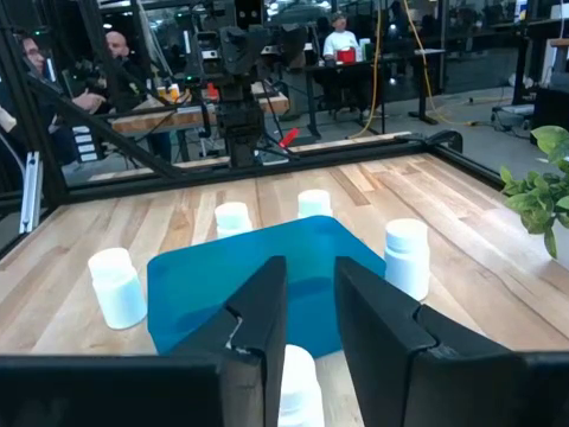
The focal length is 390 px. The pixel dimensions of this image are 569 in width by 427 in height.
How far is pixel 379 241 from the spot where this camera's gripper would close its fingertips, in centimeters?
38.2

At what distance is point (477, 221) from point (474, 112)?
439.1 centimetres

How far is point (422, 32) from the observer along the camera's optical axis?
4020 mm

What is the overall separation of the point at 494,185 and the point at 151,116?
4.896ft

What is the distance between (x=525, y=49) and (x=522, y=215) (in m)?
4.247

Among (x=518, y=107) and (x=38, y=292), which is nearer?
(x=38, y=292)

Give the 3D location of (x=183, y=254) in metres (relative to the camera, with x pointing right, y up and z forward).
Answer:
(-0.095, -0.038, 0.360)

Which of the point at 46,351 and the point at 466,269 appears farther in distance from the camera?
the point at 466,269

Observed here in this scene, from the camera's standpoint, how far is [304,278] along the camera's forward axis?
0.929ft

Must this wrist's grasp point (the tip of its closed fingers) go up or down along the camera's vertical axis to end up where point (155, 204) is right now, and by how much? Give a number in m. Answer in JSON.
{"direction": "up", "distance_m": 0.034}

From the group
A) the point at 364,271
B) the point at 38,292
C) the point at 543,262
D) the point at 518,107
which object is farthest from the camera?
the point at 518,107

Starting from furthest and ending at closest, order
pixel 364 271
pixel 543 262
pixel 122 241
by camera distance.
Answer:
pixel 122 241, pixel 543 262, pixel 364 271

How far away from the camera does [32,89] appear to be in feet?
2.132

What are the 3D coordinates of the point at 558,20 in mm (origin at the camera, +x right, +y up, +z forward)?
(2449, 1718, 3422)

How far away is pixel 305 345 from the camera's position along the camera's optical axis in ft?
0.974

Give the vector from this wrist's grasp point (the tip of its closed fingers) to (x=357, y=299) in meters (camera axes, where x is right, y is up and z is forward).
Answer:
(0.007, -0.001, -0.024)

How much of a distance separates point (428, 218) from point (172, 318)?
37.3 centimetres

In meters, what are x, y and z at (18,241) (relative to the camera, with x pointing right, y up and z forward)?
(-0.418, -0.044, 0.597)

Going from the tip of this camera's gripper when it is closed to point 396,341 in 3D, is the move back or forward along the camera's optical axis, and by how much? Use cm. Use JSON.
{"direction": "back", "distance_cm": 4.3}

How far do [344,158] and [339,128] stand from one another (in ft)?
10.554

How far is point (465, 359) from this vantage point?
4.9 cm

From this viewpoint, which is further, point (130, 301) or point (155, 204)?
point (155, 204)

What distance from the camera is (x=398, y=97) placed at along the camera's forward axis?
4.496 meters

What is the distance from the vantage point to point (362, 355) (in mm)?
84

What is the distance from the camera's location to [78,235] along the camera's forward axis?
23.23 inches

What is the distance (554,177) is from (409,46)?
4.271 m

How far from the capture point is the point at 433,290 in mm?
376
